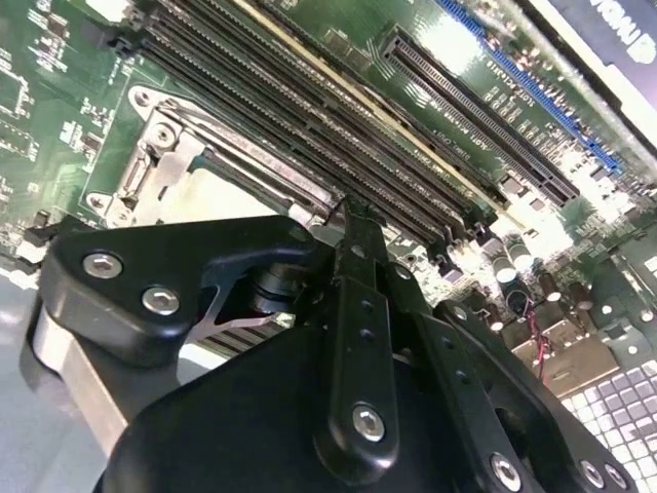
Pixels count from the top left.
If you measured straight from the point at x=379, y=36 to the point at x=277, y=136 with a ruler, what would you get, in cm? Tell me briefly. I'd say 4.8 cm.
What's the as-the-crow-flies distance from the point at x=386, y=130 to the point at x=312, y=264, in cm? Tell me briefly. It's about 6.4 cm.
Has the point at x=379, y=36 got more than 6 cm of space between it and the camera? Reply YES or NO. YES.
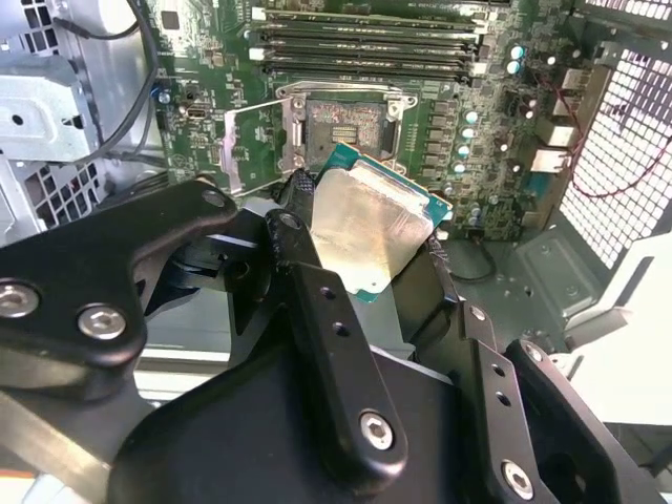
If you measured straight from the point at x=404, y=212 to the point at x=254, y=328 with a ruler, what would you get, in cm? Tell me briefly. I'd say 6.5 cm.
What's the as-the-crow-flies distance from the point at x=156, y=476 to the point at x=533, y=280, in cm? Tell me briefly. It's about 29.2 cm.
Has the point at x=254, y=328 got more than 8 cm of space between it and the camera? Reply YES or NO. YES.
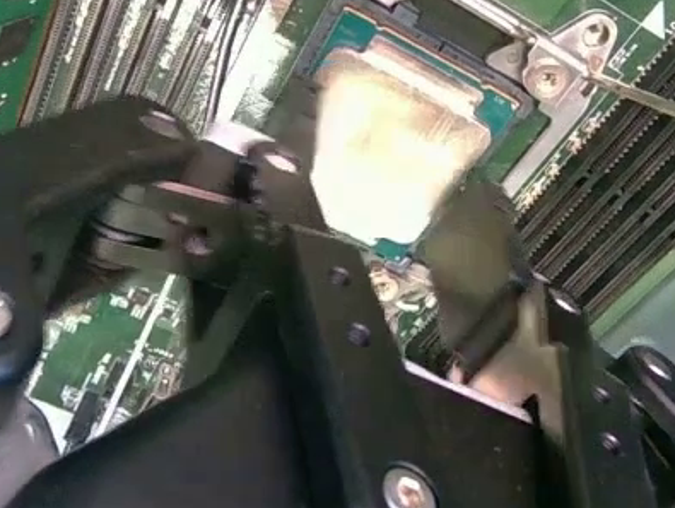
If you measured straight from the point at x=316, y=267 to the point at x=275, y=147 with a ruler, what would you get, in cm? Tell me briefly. I'd say 3.9 cm.
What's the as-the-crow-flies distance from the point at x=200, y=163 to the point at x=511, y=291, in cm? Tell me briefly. It's about 6.1 cm.
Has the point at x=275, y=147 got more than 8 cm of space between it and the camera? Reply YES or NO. YES.
